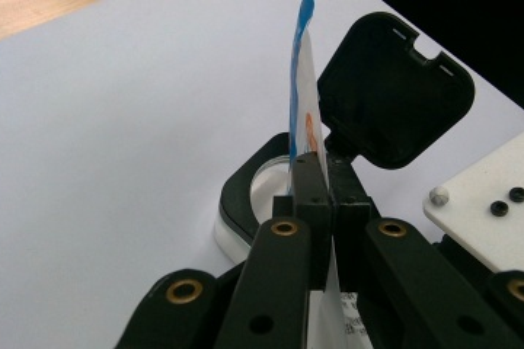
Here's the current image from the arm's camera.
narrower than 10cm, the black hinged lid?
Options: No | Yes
Yes
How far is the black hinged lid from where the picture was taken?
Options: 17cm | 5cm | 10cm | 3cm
17cm
